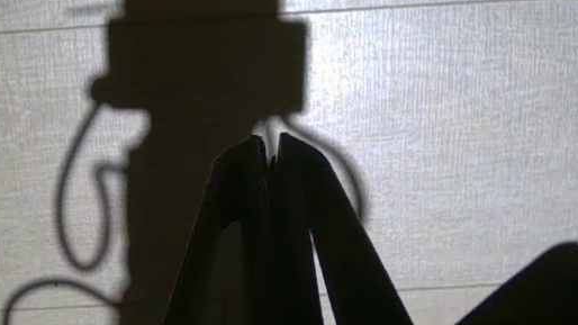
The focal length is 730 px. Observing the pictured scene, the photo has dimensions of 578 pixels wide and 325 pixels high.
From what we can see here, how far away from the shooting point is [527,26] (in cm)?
50.3

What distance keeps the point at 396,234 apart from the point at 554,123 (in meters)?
0.129

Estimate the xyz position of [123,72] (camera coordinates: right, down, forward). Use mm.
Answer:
(-112, -61, 485)

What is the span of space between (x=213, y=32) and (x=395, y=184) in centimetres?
16.3

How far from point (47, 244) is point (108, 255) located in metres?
0.044

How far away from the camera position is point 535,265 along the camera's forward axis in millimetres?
538

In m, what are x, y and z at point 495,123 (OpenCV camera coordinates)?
(0.137, -0.026, 0.515)

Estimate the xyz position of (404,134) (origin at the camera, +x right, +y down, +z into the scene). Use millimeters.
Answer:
(76, -19, 511)

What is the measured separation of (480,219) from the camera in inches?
20.79

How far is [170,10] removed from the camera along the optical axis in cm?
48.0

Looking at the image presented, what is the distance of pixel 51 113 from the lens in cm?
48.5

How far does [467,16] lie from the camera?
0.499 m

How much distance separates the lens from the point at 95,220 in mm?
503

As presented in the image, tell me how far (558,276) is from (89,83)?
1.165 feet

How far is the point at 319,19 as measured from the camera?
49.0 cm

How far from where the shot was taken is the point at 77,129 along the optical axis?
48.9 cm
